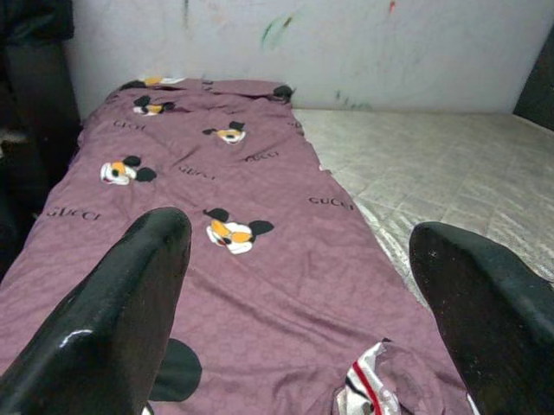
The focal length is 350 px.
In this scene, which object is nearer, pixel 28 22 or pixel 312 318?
pixel 312 318

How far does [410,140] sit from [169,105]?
813mm

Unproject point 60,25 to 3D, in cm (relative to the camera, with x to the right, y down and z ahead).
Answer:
(-54.9, -45.4, 87.2)

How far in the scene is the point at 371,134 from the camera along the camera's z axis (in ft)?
4.006

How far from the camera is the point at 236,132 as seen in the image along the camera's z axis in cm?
101.6

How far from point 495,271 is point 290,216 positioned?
644 mm

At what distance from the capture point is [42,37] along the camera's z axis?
83.8 cm

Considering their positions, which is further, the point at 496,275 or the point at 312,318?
the point at 312,318

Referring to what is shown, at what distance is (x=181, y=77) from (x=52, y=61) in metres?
0.387

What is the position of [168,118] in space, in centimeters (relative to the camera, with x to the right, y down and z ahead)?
(-33.5, -26.8, 105.3)

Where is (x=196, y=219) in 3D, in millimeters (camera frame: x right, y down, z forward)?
(-159, 23, 671)

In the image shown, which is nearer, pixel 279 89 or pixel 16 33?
pixel 16 33

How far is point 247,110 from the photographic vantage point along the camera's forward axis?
1.152m

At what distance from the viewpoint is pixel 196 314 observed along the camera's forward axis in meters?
0.493

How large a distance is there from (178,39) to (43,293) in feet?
3.194

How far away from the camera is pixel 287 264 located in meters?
0.593

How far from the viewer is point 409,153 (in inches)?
43.70

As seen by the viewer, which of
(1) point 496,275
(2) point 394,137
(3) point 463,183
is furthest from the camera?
(2) point 394,137

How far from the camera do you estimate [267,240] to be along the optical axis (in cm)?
64.3

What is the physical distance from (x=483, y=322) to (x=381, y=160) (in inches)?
40.14

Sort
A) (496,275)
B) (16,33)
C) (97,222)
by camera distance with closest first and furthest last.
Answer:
1. (496,275)
2. (97,222)
3. (16,33)

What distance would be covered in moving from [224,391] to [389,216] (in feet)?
1.739

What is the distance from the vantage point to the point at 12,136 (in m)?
0.910
